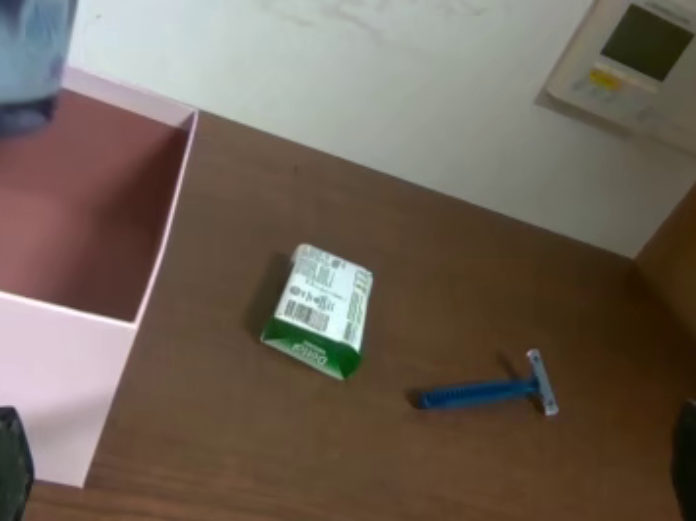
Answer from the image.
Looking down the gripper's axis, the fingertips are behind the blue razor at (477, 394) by 25cm.
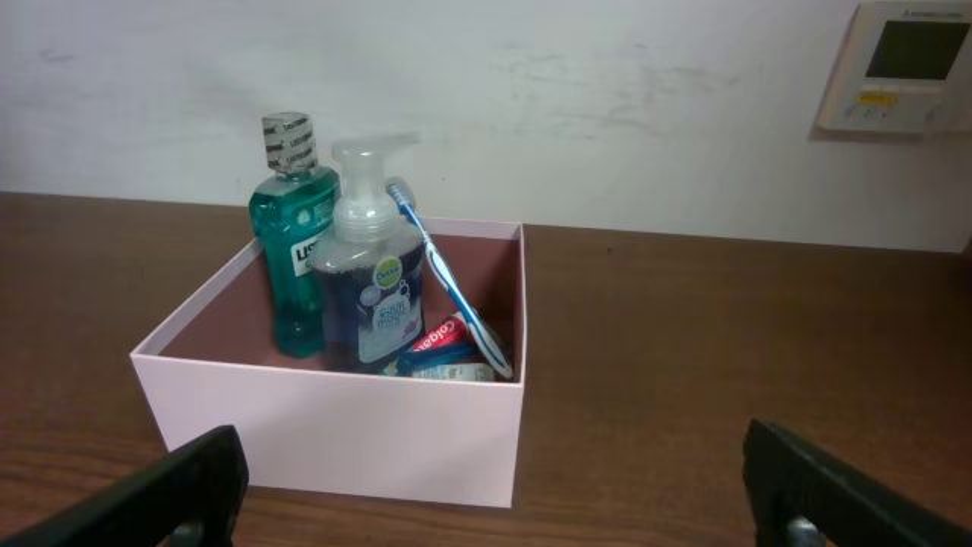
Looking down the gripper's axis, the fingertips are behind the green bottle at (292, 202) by 24cm.
